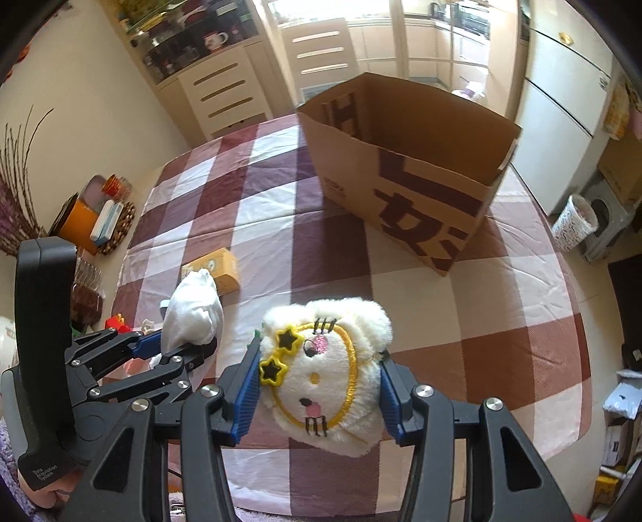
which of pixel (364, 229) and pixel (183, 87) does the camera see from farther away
pixel (183, 87)
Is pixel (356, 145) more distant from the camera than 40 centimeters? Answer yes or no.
No.
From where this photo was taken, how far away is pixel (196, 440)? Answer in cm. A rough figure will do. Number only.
5
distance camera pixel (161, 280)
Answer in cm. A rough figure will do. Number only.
39
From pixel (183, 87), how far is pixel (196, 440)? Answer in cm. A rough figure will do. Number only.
136
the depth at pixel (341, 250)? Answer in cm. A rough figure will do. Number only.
33
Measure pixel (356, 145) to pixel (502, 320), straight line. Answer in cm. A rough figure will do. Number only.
27
